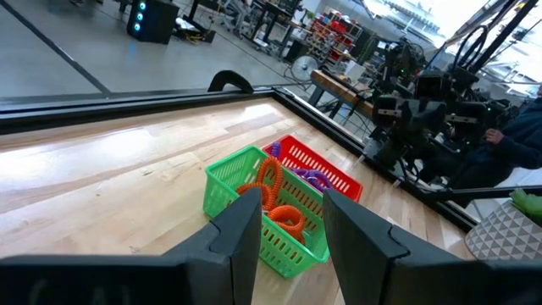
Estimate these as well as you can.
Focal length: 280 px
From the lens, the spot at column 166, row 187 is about 317 mm away.
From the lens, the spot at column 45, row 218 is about 223 mm away.
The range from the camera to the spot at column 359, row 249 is 75 mm.
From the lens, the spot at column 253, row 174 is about 375 mm away.
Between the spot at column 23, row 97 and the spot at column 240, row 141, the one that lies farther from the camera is the spot at column 23, row 97.
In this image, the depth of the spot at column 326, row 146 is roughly 707 mm.
